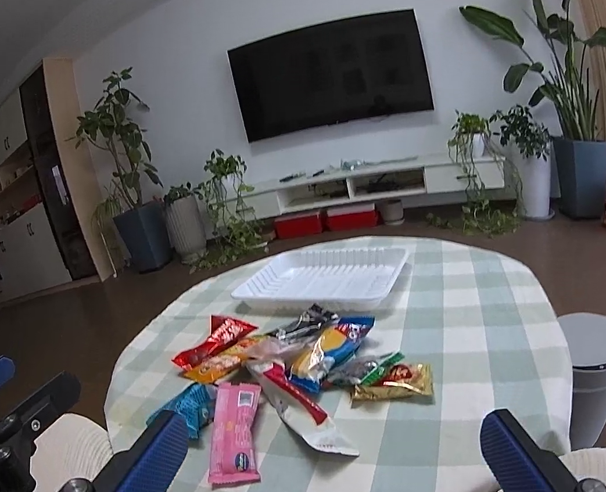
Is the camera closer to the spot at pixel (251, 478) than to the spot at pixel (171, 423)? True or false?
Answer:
false
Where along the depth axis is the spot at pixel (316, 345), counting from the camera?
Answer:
approximately 0.402 m
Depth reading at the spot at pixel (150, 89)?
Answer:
approximately 2.727 m
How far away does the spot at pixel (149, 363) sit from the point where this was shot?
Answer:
approximately 0.510 m
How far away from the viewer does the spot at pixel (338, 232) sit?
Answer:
approximately 2.615 m
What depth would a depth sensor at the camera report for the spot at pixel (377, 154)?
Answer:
approximately 2.551 m
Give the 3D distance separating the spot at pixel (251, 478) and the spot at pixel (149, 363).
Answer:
approximately 0.314 m
